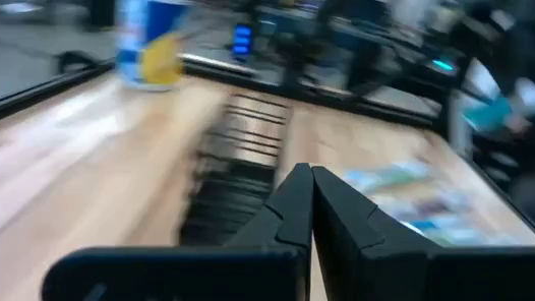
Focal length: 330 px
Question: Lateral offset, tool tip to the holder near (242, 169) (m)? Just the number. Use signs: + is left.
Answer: 0.061

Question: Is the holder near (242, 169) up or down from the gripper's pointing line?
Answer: down

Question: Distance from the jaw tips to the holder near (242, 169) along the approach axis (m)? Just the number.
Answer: 0.292

